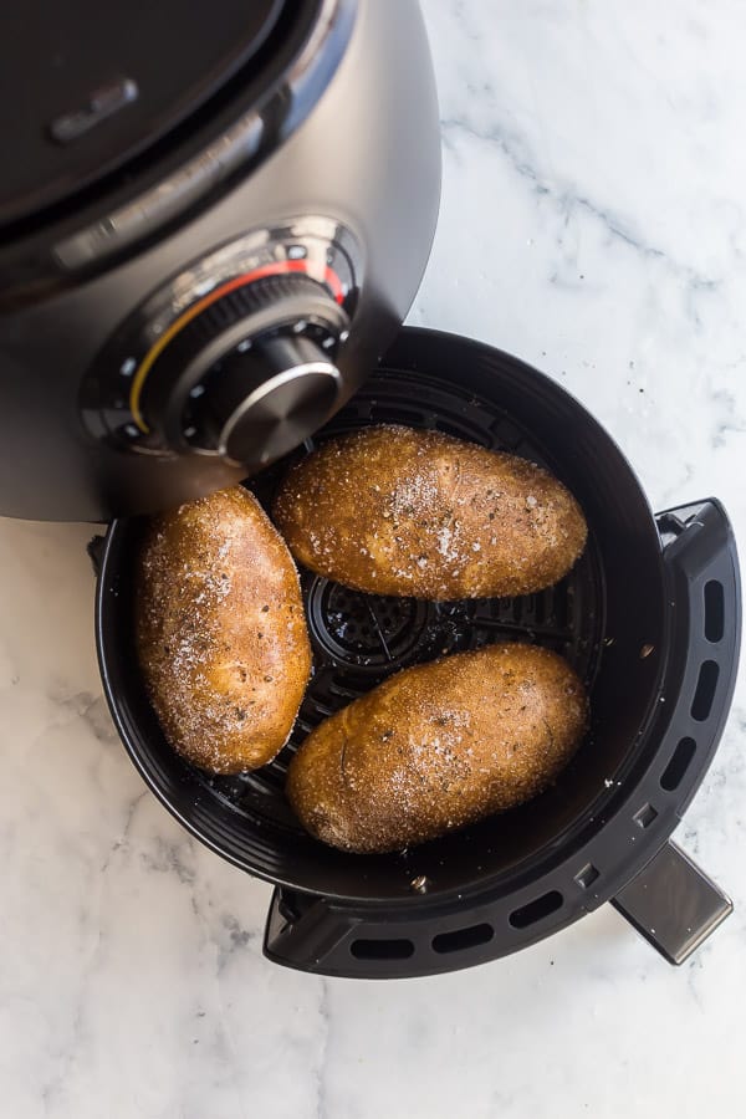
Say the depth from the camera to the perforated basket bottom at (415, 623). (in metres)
0.624 m

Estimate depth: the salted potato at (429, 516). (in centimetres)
58.7 cm

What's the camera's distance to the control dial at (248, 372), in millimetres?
436 mm

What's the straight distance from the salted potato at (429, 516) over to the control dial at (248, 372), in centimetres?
16.5 cm

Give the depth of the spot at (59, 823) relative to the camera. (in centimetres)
60.3 cm

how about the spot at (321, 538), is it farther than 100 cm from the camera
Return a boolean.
false

